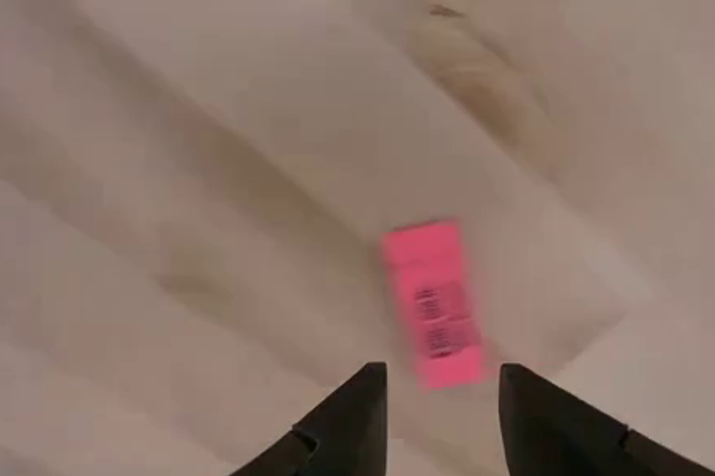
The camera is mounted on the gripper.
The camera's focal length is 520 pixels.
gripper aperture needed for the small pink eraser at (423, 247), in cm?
2.0 centimeters
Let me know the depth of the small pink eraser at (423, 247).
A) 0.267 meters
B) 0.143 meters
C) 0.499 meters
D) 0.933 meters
B
